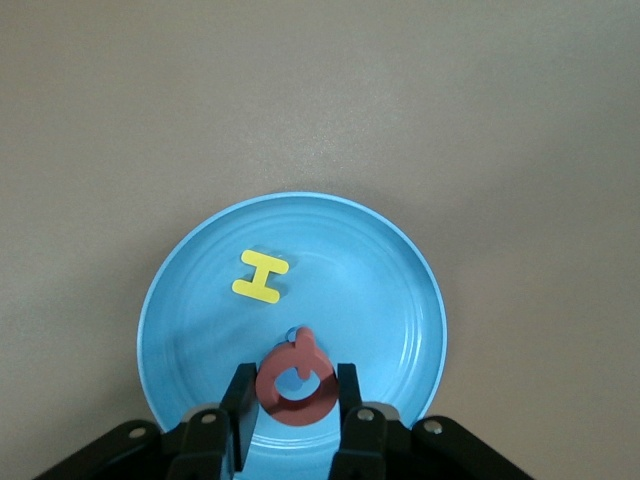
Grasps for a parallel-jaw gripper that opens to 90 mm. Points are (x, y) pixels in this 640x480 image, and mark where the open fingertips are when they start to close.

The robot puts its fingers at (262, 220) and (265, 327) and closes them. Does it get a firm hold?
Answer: No

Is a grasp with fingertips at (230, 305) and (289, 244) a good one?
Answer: Yes

